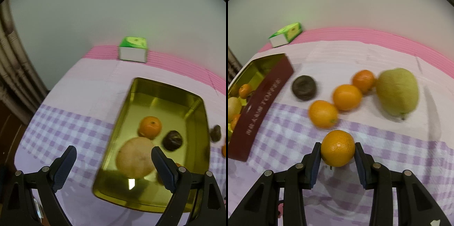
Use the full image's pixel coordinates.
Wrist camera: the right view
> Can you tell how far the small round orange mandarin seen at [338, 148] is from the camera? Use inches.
approx. 4 in
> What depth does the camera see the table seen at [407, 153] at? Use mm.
approx. 118 mm
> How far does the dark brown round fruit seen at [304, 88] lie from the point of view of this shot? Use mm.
approx. 158 mm
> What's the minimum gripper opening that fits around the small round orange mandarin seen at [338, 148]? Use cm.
approx. 4 cm
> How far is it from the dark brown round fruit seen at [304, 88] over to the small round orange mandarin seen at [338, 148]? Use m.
approx. 0.11 m
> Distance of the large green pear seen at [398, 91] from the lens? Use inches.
approx. 4 in
